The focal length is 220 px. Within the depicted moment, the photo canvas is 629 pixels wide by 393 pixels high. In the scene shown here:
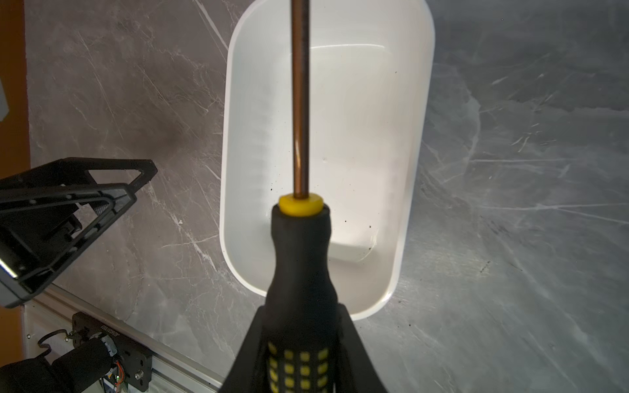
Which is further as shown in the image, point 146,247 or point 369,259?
point 146,247

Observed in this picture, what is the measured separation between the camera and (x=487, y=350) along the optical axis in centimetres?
20.6

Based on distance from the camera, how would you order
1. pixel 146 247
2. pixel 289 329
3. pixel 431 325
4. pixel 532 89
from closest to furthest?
pixel 289 329, pixel 532 89, pixel 431 325, pixel 146 247

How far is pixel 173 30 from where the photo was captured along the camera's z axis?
0.296 meters

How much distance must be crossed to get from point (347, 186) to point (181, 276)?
281 mm

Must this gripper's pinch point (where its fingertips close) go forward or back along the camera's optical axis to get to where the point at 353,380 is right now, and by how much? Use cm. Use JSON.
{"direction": "back", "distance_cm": 4.2}

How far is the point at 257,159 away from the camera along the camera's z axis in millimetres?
247

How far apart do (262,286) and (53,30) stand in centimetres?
56.1

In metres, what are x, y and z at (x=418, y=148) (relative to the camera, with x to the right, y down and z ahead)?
(0.076, -0.028, 0.155)

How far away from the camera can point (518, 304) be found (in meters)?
0.195

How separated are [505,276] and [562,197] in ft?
0.246

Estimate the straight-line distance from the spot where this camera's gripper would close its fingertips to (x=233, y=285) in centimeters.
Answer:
23.8

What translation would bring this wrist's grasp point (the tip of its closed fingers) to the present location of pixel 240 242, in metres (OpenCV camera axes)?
(-0.071, -0.001, 0.136)

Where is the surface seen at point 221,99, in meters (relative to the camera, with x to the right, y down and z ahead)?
(-0.111, -0.110, 0.280)

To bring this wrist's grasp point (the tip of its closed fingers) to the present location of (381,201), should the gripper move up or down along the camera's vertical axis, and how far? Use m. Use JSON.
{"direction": "up", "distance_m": 0.041}

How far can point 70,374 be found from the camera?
33.4 cm

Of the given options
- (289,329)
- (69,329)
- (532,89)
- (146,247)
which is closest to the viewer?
(289,329)

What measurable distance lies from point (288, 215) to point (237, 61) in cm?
19.5

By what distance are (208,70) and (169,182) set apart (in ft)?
0.515

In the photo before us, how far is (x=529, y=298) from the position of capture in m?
0.192

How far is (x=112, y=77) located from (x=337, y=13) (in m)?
0.365

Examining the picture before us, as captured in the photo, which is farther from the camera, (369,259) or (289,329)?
(369,259)

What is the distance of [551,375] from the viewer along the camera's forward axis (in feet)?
0.628

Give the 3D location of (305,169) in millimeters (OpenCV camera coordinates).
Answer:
(-1, -6, 63)

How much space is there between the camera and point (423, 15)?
144 mm

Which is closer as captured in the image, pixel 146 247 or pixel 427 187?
pixel 427 187

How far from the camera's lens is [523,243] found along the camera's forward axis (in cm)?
19.0
